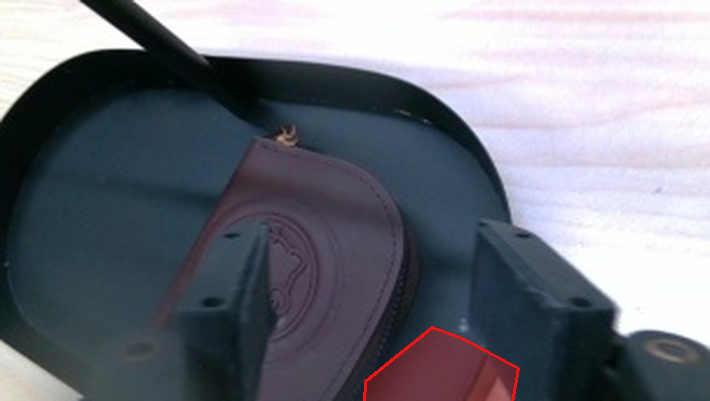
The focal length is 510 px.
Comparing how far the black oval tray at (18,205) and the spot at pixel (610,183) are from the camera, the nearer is the spot at pixel (610,183).
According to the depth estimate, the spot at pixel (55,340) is 24.8 centimetres from the camera.
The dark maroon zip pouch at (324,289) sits 16.9 centimetres from the camera.
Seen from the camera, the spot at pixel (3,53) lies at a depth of 37.2 centimetres.
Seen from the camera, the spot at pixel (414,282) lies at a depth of 18.0 centimetres.
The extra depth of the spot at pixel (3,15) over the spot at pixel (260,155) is 20.0 centimetres.
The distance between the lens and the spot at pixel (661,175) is 16.9 centimetres.
